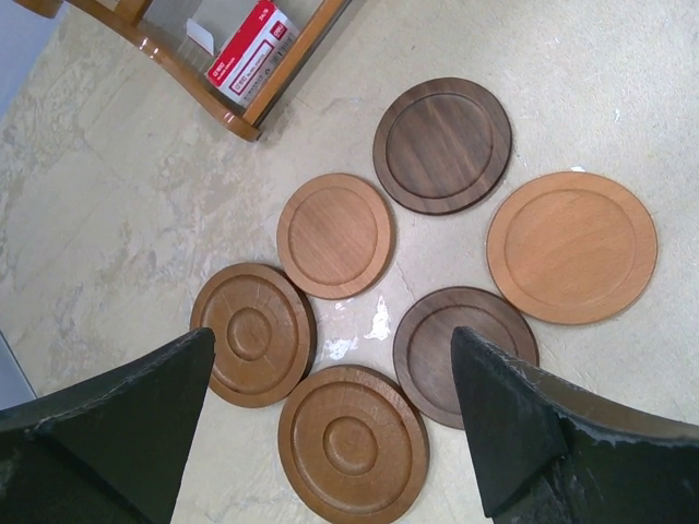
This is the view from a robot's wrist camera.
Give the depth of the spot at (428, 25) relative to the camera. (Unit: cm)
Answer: 28.6 cm.
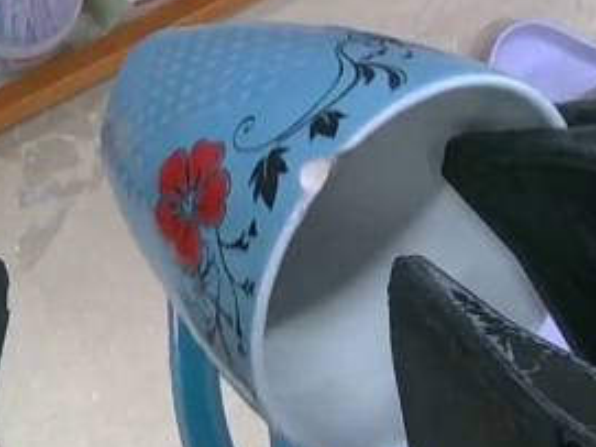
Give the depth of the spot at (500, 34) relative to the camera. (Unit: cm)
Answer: 50.0 cm.
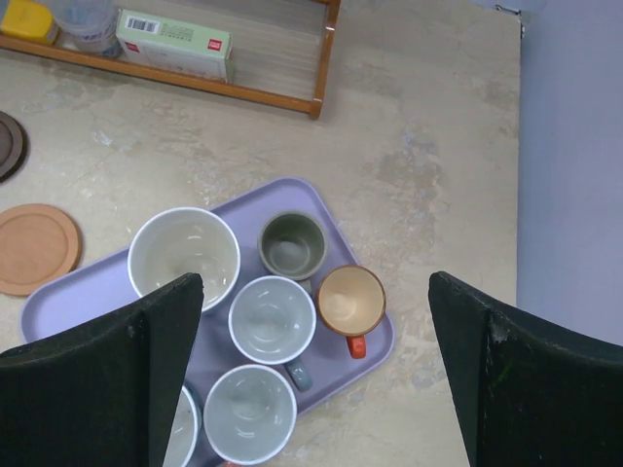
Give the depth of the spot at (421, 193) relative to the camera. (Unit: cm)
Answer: 45.5 cm.
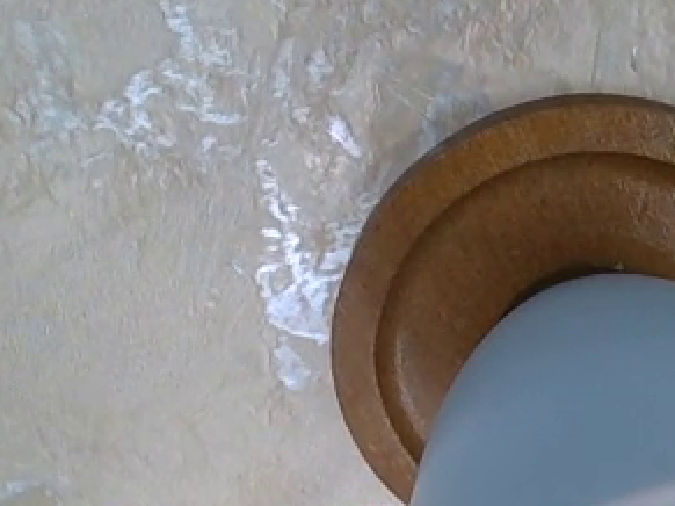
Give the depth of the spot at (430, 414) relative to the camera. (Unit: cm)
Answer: 19.9 cm.
